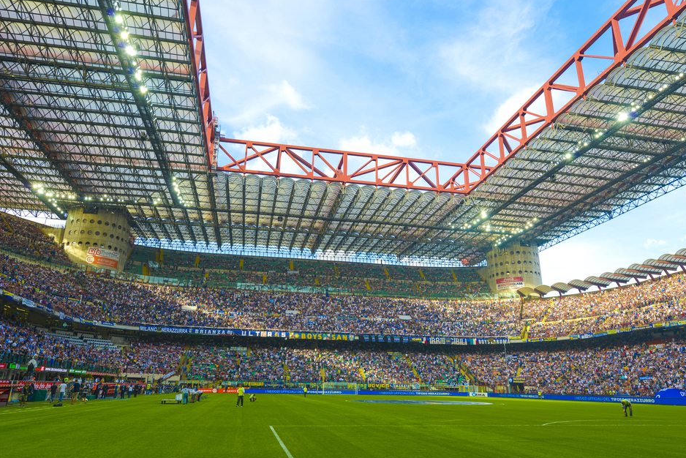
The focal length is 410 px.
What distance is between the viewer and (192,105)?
33.1 m

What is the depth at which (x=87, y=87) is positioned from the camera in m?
30.9

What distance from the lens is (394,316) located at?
63.1 meters

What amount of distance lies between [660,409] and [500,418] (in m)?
17.0

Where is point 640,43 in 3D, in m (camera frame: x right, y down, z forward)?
(19.64, -12.25, 27.22)

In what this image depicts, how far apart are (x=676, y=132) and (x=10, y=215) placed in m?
76.3

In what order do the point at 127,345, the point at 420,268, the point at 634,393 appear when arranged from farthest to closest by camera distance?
the point at 420,268
the point at 127,345
the point at 634,393

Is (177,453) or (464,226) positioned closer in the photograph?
(177,453)

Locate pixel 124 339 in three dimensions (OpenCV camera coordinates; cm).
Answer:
(-2726, 1374, 5152)

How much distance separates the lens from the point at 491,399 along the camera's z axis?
45.2 m

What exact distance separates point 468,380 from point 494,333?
8857mm

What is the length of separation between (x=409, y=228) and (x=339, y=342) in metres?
19.4

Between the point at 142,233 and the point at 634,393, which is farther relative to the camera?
the point at 142,233

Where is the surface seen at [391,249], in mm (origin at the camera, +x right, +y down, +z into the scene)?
(8283, 3546, 70404)

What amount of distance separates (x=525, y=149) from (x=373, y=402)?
26.8 metres

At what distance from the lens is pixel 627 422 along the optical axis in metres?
19.3

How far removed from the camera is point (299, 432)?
13.6 meters

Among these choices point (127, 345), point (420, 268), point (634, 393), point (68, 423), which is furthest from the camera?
point (420, 268)

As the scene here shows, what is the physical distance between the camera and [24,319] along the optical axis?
39.6m

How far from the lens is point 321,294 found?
219 ft

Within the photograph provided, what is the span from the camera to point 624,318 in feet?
164

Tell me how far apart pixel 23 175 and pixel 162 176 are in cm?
1631
